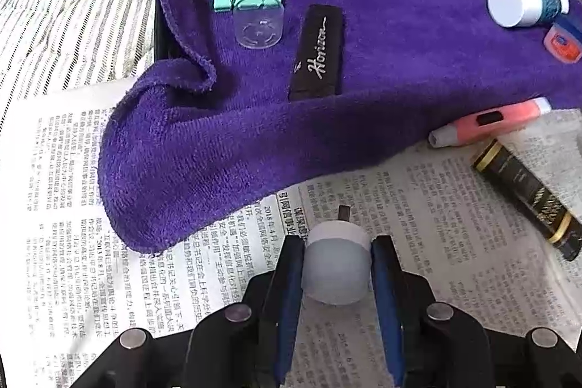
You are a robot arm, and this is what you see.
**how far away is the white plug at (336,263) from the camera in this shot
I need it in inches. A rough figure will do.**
Roughly 4 in from the viewpoint.

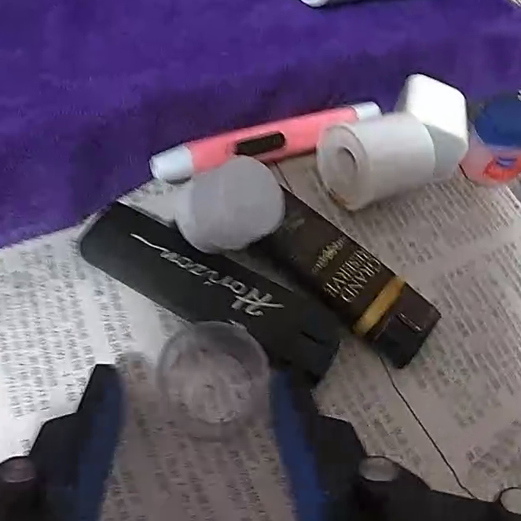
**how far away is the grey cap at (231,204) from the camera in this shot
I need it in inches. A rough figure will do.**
Roughly 5 in from the viewpoint.

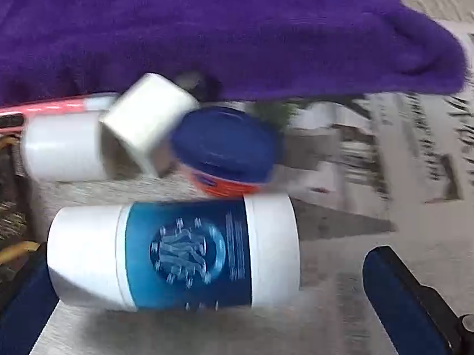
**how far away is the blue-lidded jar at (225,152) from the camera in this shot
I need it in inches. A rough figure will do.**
Roughly 4 in from the viewpoint.

